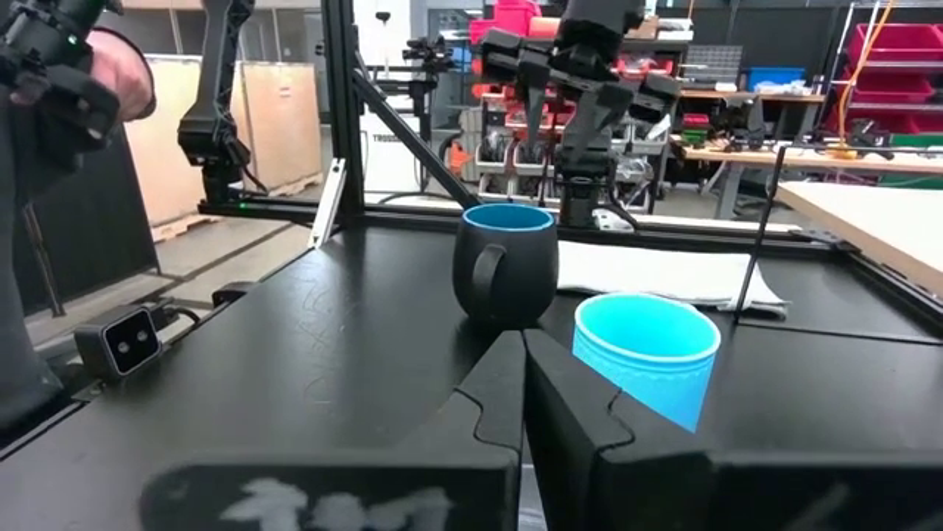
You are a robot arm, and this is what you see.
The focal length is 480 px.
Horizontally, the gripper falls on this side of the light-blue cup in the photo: left
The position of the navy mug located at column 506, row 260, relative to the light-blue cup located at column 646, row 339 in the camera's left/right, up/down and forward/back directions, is 9.3 cm left, 5.7 cm up and 8.7 cm forward.
